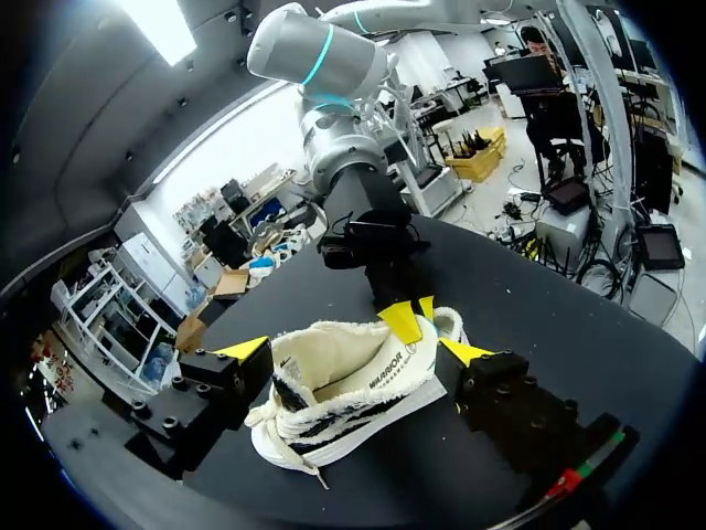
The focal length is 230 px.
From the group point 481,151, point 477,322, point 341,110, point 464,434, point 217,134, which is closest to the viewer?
point 464,434

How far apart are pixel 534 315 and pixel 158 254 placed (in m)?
4.871

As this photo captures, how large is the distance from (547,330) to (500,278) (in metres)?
0.093

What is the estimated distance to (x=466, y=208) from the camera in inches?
66.93

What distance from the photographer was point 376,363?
209 mm

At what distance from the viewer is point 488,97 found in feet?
13.750

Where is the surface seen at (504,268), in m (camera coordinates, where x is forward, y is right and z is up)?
(0.245, 0.184, -0.012)

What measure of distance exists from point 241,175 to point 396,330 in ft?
15.626

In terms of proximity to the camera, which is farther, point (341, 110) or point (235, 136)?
point (235, 136)

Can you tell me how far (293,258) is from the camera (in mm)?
643

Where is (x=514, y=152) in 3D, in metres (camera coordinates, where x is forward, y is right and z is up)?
(1.898, 1.722, 1.146)

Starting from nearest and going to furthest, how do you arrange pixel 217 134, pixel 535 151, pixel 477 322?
pixel 477 322, pixel 535 151, pixel 217 134

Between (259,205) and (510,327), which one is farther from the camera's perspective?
(259,205)

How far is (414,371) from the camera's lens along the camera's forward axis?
0.167m

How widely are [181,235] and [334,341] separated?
5225 millimetres

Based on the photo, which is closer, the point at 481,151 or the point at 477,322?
the point at 477,322

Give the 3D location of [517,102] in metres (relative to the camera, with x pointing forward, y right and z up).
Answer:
(2.287, 2.481, 2.392)

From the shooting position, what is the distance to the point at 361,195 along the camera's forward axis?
0.216m

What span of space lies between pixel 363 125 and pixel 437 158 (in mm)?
2193

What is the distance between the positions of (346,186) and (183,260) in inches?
192.55

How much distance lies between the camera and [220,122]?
3.284 m

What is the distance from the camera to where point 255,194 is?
13.379 ft

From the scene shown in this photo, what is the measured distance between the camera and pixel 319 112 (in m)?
0.259
